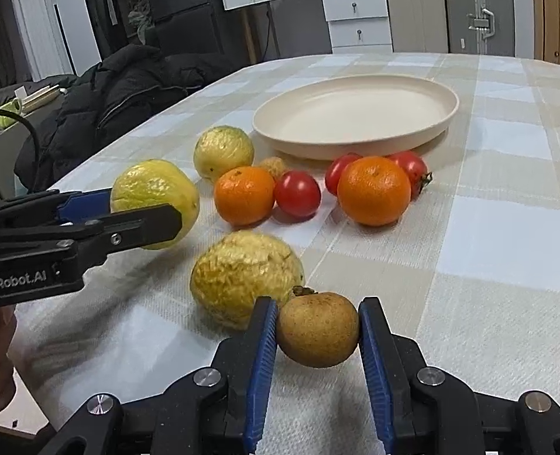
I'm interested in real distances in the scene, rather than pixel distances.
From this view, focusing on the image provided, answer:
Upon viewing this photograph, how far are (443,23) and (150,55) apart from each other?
1.520 metres

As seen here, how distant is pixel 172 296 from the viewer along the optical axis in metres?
0.197

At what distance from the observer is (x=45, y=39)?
263.5cm

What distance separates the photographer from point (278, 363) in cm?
15.0

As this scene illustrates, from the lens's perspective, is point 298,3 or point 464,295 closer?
point 464,295

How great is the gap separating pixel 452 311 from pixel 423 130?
15.3cm

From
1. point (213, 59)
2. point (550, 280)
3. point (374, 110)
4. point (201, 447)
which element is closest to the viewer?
point (201, 447)

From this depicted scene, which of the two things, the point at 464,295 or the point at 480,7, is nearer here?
the point at 464,295

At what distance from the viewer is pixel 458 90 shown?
0.390 metres

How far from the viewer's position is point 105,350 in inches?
6.80

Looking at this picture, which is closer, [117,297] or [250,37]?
[117,297]

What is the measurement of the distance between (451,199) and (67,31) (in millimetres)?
3726

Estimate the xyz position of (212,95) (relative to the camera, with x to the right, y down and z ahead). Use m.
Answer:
(-0.119, -0.223, 0.579)

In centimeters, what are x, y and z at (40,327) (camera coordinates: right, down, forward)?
(-16.3, 6.7, 19.7)

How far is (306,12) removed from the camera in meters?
2.078

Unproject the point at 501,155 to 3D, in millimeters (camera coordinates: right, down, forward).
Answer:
(180, -59, 249)

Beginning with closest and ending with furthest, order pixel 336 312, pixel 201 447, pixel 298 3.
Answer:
1. pixel 201 447
2. pixel 336 312
3. pixel 298 3

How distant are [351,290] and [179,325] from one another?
91 millimetres

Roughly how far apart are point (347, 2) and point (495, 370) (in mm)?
2112

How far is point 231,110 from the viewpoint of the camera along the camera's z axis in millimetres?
476

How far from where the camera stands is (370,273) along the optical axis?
18.4 cm

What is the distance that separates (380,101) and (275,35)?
7.495 feet

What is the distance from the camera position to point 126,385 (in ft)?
0.501
